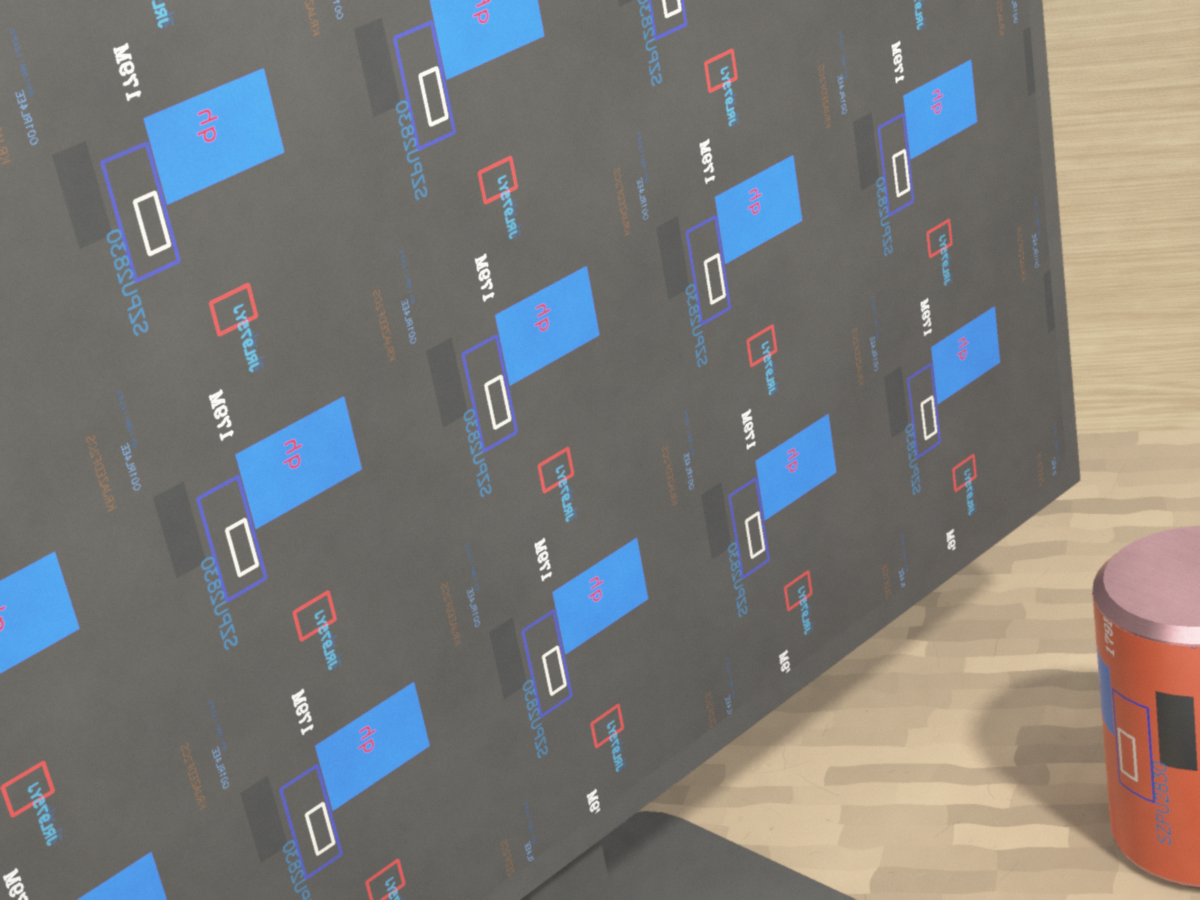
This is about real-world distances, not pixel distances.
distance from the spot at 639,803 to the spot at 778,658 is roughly 0.075 meters
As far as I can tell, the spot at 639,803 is 0.745 meters from the camera.
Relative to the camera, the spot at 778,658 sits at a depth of 0.779 meters.
